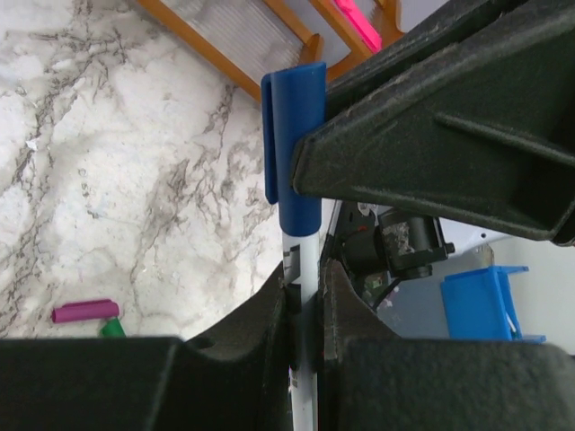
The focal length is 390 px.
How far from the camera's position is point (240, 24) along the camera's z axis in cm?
50.8

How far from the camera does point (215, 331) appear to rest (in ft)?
0.271

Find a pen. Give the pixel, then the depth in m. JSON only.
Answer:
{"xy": [307, 260], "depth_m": 0.101}

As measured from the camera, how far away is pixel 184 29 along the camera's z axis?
422mm

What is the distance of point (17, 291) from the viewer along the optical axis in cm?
28.1

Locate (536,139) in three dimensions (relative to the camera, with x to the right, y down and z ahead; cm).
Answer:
(6.6, -2.0, 9.7)

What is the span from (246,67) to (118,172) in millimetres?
220

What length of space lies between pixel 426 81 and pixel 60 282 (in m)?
0.302

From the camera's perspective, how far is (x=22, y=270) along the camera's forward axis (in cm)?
28.7

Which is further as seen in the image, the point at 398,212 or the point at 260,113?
the point at 260,113

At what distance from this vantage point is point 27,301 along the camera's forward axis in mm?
284

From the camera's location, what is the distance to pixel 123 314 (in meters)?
0.323

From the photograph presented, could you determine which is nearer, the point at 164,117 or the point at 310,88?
the point at 310,88

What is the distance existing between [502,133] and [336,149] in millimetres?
43

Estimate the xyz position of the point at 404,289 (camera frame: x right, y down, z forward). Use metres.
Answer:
(0.196, 0.123, 0.630)

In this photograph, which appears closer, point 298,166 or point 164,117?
point 298,166

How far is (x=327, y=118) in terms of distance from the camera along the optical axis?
0.092 m

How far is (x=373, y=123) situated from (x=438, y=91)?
1.7cm
